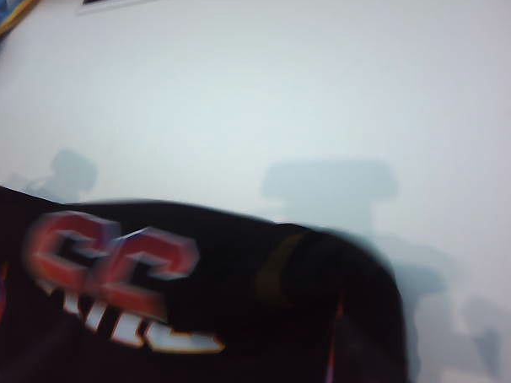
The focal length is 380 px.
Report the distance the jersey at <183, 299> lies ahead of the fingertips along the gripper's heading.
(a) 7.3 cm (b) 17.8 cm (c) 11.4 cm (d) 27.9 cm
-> (c) 11.4 cm
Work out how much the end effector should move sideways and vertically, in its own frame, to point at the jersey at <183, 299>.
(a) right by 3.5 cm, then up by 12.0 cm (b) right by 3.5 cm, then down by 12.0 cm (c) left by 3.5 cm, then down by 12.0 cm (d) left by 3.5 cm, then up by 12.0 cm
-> (c) left by 3.5 cm, then down by 12.0 cm
